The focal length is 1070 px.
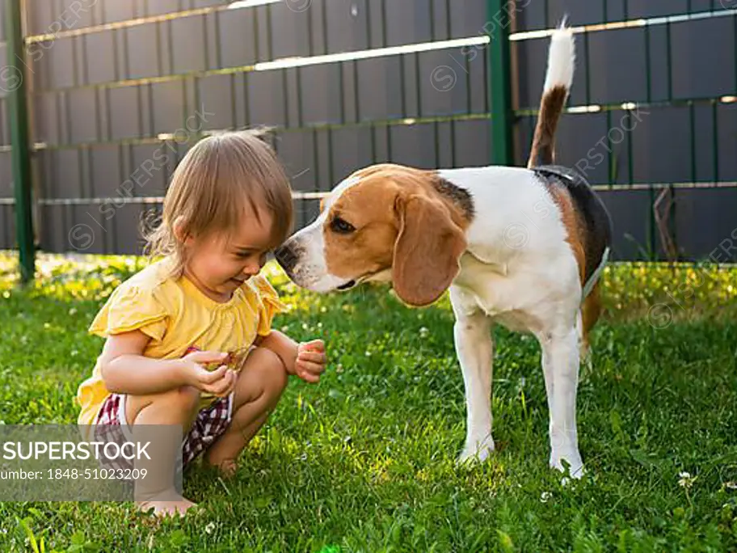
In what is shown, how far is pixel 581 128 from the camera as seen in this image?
224 inches

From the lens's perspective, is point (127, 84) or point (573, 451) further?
point (127, 84)

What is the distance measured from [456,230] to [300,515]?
0.88m

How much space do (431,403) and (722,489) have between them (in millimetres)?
1304

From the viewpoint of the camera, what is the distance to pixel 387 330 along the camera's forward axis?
5.08 meters

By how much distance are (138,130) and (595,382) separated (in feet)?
14.6

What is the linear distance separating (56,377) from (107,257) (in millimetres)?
3791

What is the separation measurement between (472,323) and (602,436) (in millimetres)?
568

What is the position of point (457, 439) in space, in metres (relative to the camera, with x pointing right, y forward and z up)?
(0.29, 3.49, -0.53)

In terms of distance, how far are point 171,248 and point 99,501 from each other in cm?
74

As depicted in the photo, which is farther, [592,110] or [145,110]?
[145,110]

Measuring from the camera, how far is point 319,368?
3.01 m

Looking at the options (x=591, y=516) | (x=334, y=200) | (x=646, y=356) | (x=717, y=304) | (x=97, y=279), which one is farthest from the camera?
(x=97, y=279)

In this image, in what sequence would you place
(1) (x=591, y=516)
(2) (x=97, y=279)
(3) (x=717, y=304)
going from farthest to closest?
1. (2) (x=97, y=279)
2. (3) (x=717, y=304)
3. (1) (x=591, y=516)

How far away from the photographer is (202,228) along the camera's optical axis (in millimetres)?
2861

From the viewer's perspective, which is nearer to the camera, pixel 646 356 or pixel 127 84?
pixel 646 356

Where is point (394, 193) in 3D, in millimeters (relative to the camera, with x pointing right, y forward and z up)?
(73, 2962, 230)

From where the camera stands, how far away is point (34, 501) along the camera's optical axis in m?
3.01

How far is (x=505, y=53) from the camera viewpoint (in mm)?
5733

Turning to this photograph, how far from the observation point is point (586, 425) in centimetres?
357

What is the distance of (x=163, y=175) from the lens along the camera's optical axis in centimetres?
734

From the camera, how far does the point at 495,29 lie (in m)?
5.68

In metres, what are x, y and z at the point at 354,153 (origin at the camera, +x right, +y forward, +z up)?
(-0.09, 6.48, 0.75)
